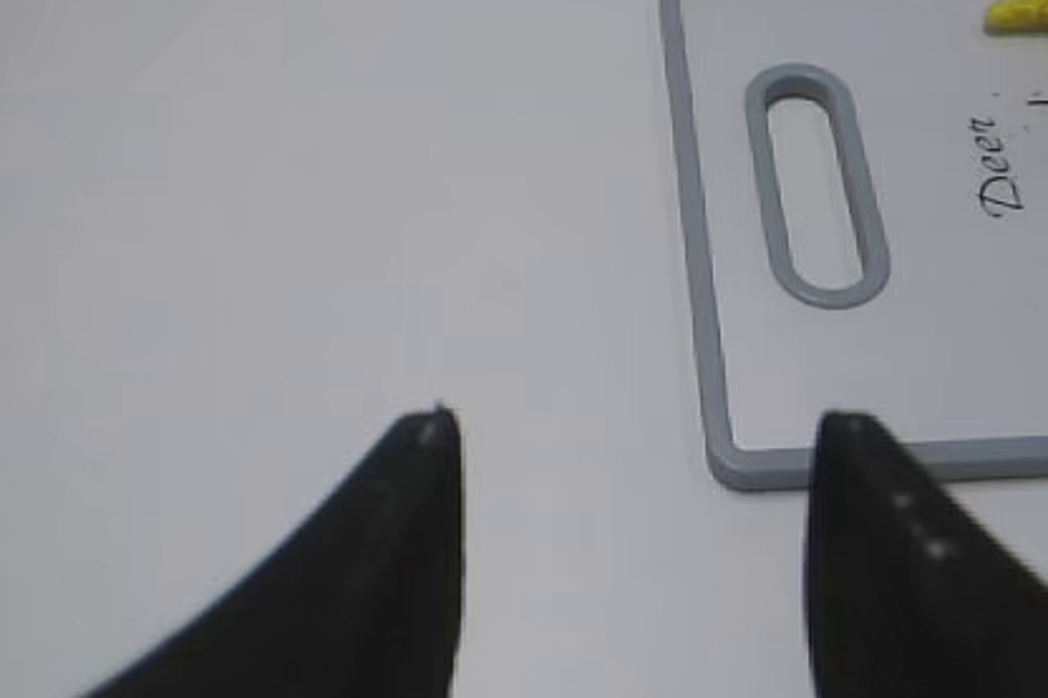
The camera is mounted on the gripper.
**Which half of the photo, left or right, would you crop off to keep the pale grey handle?**
left

**Hooking the pale grey handle and towing it rightward across the picture would take it which way, away from the centre or toward the centre?**
away from the centre

